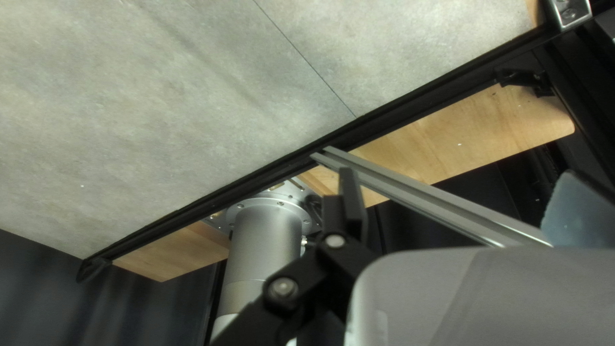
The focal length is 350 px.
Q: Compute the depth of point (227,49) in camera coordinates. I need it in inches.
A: 11.8 inches.
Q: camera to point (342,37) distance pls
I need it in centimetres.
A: 28.4 centimetres.
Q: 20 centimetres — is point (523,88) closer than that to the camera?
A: No.
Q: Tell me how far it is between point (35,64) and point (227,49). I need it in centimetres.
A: 18.6 centimetres.
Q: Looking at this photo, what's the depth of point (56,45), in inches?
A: 12.0 inches.
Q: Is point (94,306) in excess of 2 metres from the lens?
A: No.
